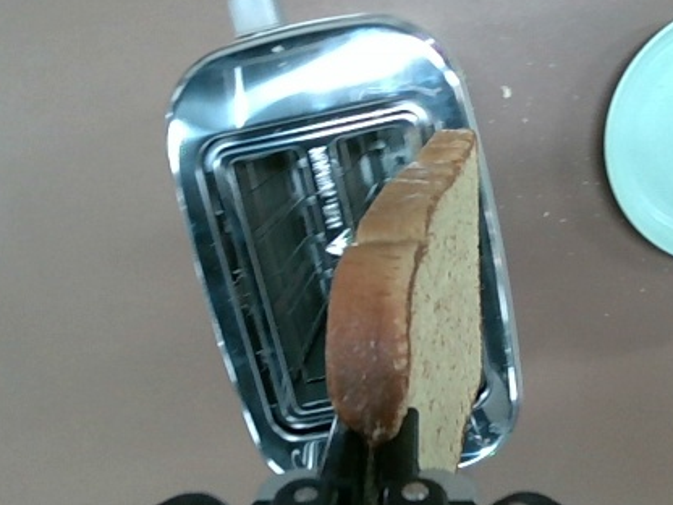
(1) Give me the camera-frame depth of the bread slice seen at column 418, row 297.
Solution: 15.3 cm
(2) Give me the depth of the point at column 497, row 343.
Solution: 32.4 cm
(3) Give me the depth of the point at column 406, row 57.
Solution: 28.6 cm
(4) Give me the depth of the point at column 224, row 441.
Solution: 57.0 cm
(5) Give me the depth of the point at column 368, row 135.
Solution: 31.1 cm
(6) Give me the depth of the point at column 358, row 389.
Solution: 14.5 cm
